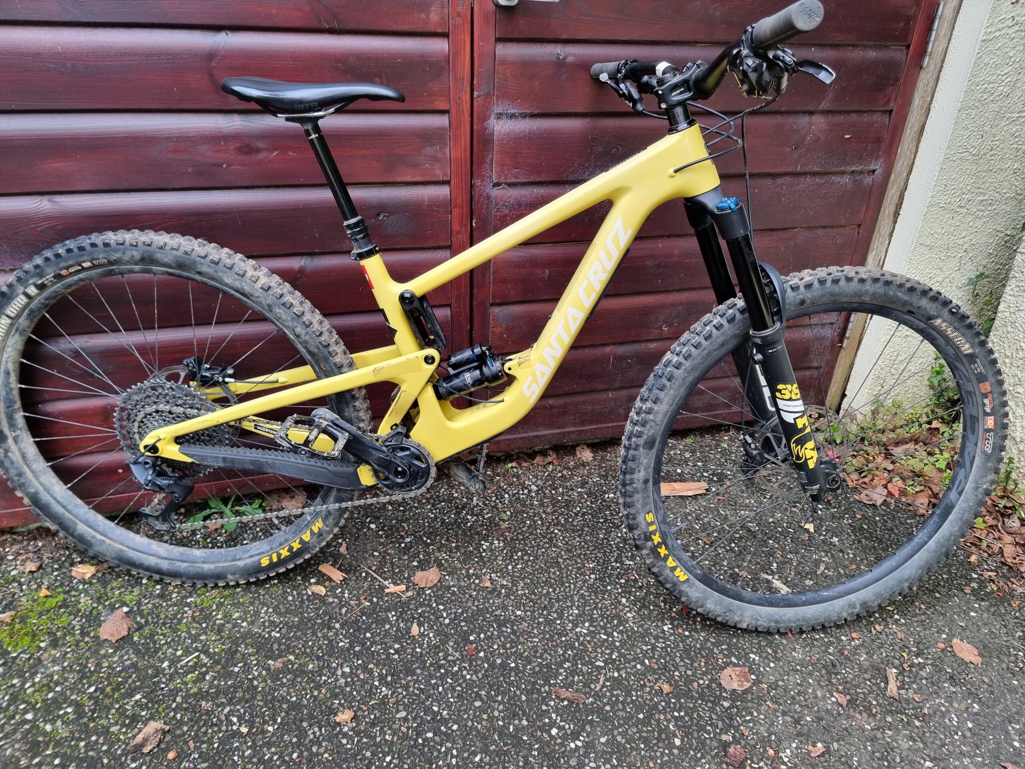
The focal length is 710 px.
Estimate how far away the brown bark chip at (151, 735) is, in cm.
118.9
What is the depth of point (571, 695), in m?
1.27
